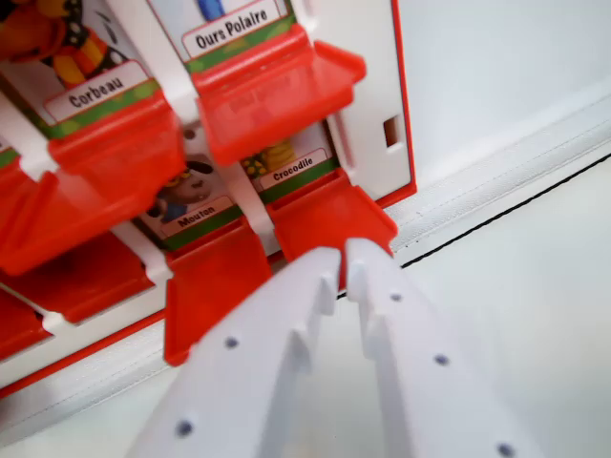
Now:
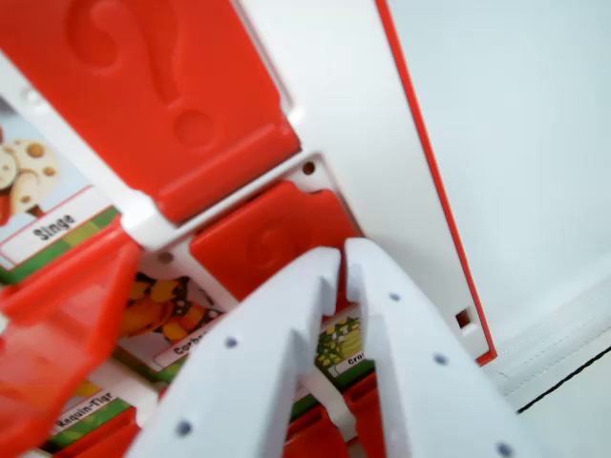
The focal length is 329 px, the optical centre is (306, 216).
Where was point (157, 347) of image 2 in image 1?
[47, 88]
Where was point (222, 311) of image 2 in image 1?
[129, 57]
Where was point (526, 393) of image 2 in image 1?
[438, 236]
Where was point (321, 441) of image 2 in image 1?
[238, 244]
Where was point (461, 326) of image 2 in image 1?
[388, 145]
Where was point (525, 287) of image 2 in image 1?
[454, 130]
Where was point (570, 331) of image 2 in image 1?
[486, 180]
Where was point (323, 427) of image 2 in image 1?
[241, 232]
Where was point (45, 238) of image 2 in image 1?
out of view
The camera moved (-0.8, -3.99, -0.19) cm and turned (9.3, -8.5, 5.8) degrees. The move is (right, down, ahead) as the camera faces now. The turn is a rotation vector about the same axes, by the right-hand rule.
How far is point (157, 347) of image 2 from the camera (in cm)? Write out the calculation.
In image 1: (47, 88)
Lens distortion: small
Without the rotation = (47, 88) rotated by (-9.3, 8.5, -5.8) degrees = (119, 176)
Disparity in y = 176 - 347 = -171 px
Pixels from centre = 176 - 216 = -40 px
Depth = (focal length * move down - pixels from centre * move ahead) / disparity = (329 * (-3.99) - (-40) * (-0.19)) / (-171) = (-1312.71 - 7.6) / (-171) = -1320.31 / (-171) = 7.7 cm
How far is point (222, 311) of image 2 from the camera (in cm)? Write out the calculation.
In image 1: (129, 57)
Lens distortion: small
Without the rotation = (129, 57) rotated by (-9.3, 8.5, -5.8) degrees = (185, 140)
Disparity in y = 140 - 311 = -171 px
Pixels from centre = 140 - 216 = -76 px
Depth = (focal length * move down - pixels from centre * move ahead) / disparity = (329 * (-3.99) - (-76) * (-0.19)) / (-171) = (-1312.71 - 14.44) / (-171) = -1327.15 / (-171) = 7.8 cm
